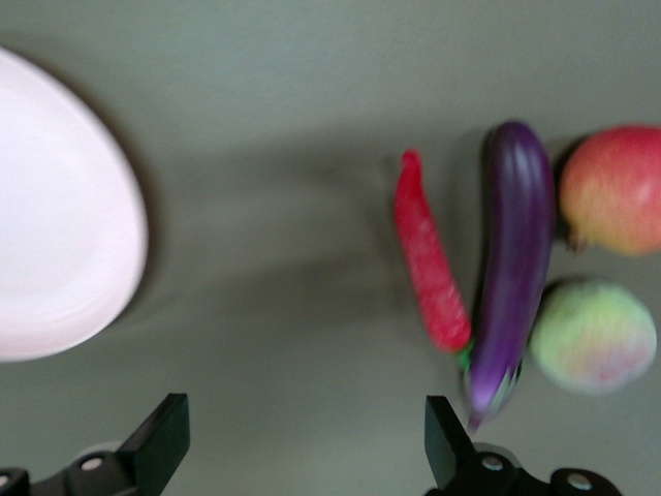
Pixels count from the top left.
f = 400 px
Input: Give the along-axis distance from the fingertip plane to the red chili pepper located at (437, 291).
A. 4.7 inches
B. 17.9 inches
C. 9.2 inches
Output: A
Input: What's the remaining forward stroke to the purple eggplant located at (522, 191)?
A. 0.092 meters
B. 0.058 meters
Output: A
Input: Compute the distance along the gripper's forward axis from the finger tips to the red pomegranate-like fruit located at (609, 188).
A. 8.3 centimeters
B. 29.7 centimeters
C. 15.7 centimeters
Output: A
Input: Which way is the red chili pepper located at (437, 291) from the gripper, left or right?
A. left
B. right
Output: B
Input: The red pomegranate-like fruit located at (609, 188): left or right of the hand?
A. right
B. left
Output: A
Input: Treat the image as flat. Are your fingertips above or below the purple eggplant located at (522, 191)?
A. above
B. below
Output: B
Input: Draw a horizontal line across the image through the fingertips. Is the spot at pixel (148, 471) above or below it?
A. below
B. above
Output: A
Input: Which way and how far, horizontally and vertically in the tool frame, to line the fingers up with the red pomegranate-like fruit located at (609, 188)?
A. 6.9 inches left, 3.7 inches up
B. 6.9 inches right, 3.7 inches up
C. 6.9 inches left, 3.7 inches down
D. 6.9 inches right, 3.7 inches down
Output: B
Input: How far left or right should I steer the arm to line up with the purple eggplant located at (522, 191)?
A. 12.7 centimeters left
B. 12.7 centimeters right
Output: B
